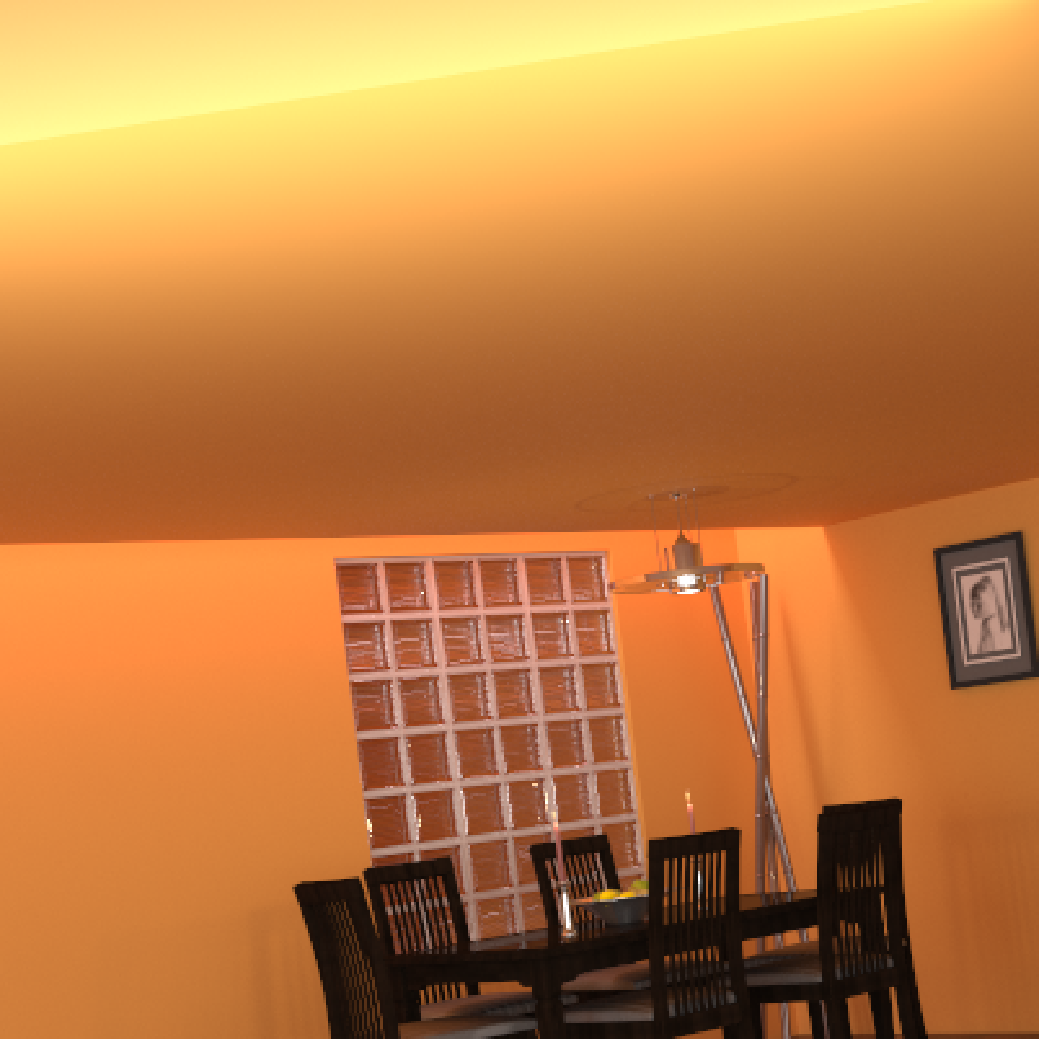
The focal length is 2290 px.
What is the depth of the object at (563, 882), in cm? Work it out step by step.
Edge pixels: (557, 813), (569, 935)
Physical size ≈ 31.0 cm
Size in the image = √((569 - 557)² + (935 - 813)²) = 123 px
Depth = focal length · physical size / size in the image = 2290 · 31.0 / 123 = 577.2 cm
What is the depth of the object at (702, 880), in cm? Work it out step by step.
Edge pixels: (686, 789), (703, 907)
Physical size ≈ 32.5 cm
Size in the image = √((703 - 686)² + (907 - 789)²) = 119 px
Depth = focal length · physical size / size in the image = 2290 · 32.5 / 119 = 625.4 cm
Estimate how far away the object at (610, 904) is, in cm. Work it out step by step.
Edge pixels: (565, 915), (649, 905)
Physical size ≈ 22.3 cm
Size in the image = √((649 - 565)² + (915 - 905)²) = 85 px
Depth = focal length · physical size / size in the image = 2290 · 22.3 / 85 = 600.8 cm
